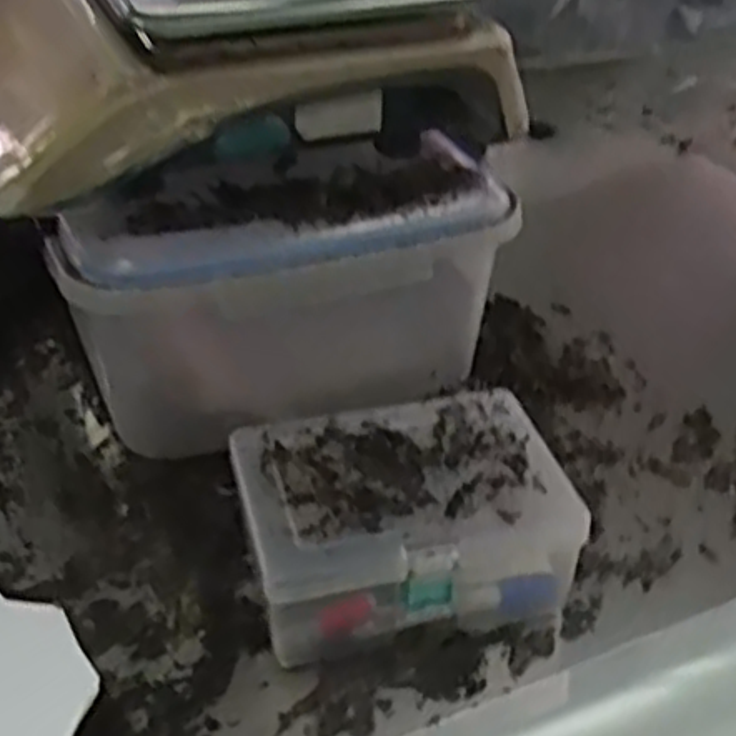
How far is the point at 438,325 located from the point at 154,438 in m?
0.206

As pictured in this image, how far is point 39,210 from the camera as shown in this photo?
613mm

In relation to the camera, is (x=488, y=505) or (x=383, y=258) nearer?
(x=488, y=505)

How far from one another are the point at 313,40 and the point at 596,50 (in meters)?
0.811

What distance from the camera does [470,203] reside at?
2.241 feet

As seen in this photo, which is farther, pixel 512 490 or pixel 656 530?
pixel 656 530

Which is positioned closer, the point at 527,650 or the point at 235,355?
the point at 527,650

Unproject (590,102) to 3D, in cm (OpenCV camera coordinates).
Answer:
(29.2, -34.9, 137.4)

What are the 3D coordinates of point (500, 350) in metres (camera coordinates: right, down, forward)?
(0.102, -0.013, 0.803)

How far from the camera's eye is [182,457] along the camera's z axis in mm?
705

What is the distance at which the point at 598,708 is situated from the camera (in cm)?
53.6

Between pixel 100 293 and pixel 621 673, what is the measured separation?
0.360 metres

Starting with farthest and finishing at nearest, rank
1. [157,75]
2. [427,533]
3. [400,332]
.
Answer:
[400,332], [157,75], [427,533]

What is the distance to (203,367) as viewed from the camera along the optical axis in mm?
658

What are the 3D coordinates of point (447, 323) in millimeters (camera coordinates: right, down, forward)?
(54, -30, 716)

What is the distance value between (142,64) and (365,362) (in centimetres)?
23.7

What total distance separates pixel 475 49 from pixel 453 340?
19.5cm

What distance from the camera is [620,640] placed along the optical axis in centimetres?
58.3

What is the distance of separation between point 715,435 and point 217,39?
430 mm

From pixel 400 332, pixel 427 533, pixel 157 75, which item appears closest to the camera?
pixel 427 533

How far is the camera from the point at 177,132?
2.021 ft

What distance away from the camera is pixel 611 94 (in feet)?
4.536

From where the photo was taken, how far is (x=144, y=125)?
1.978ft
